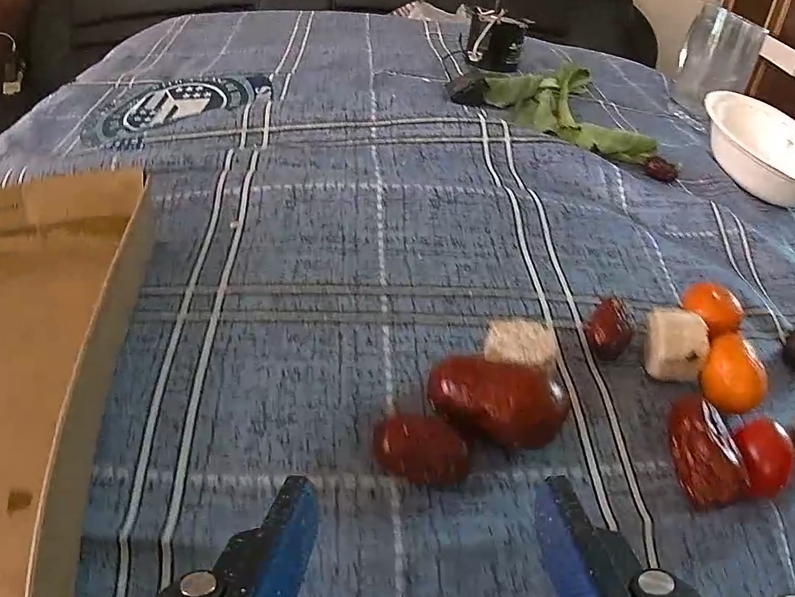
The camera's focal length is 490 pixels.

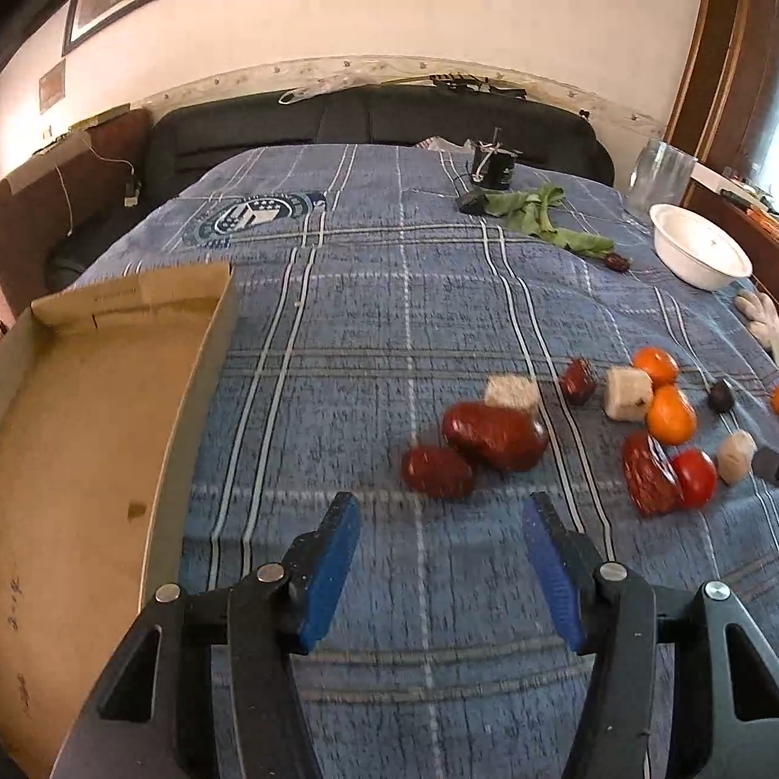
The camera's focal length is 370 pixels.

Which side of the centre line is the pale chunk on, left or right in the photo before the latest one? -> right
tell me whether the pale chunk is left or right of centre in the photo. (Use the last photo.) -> right
